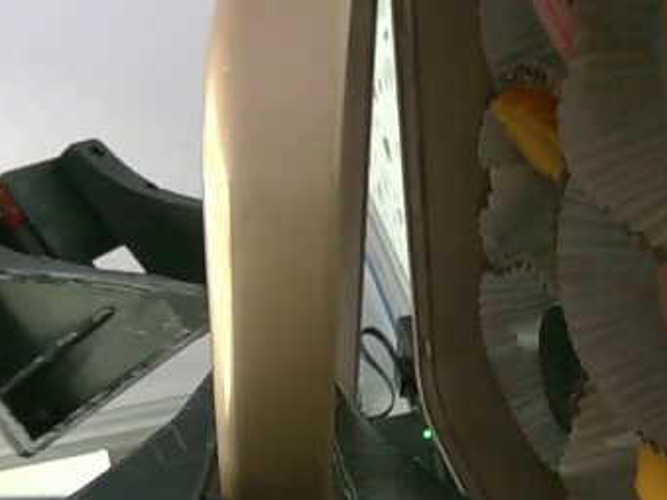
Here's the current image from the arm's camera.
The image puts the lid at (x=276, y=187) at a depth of 0.07 m.
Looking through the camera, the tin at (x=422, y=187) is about 0.27 m away.
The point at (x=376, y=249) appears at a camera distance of 0.64 m.
